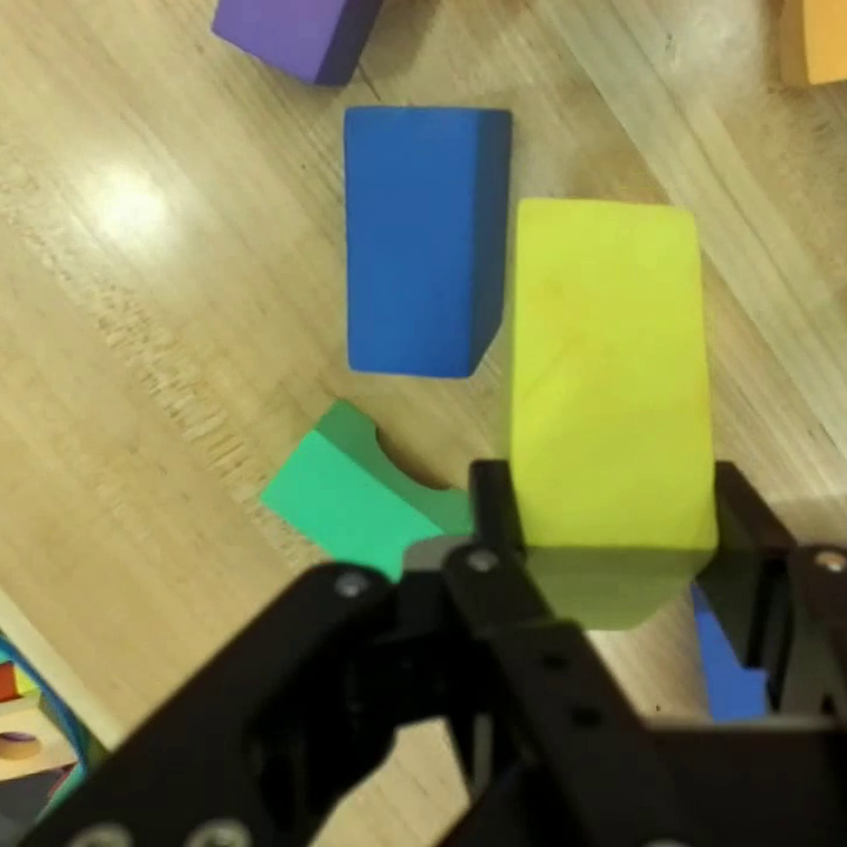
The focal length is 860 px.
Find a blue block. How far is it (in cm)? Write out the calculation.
Position in the image: (408, 242)
Edges: (424, 376), (428, 107)
Apparent span = sqrt((428 - 424)^2 + (376 - 107)^2) = 269 px
True span: about 7.4 cm
Depth = focal length * true span / apparent span = 860 * 7.4 / 269 = 23.7 cm
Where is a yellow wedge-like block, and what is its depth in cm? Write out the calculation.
Position in the image: (613, 365)
Edges: (509, 418), (709, 407)
Apparent span = sqrt((709 - 509)^2 + (418 - 407)^2) = 200 px
True span: about 3.7 cm
Depth = focal length * true span / apparent span = 860 * 3.7 / 200 = 15.9 cm
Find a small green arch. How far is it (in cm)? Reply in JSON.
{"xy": [354, 500], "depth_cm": 31.4}
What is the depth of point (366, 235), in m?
0.241
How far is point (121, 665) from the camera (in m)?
0.416
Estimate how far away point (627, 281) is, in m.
0.170
